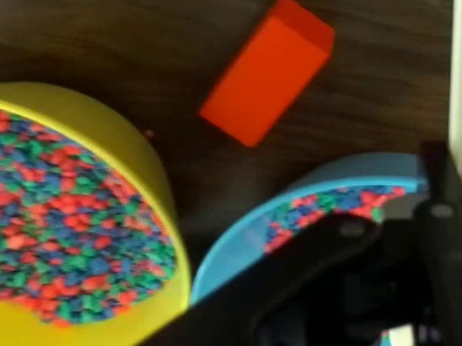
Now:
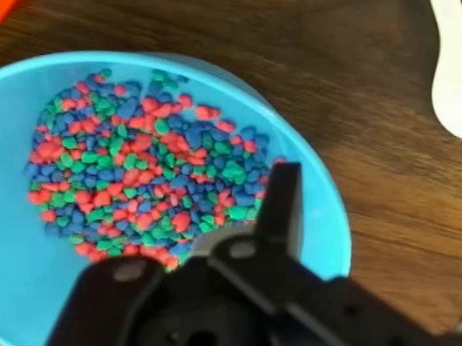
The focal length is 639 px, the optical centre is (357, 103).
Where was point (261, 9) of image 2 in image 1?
out of view
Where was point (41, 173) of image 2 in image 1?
hidden
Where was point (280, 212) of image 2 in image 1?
on the gripper
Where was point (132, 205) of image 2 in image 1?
hidden
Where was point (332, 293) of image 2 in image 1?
on the gripper
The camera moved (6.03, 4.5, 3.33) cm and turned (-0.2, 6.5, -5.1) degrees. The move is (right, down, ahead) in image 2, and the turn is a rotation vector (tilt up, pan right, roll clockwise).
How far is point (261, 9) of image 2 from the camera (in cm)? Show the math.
Same point in image 1: out of view, so can't triangulate
Depth: about 28.1 cm
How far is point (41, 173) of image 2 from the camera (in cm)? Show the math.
Same point in image 1: hidden, so can't triangulate
Depth: about 30.0 cm
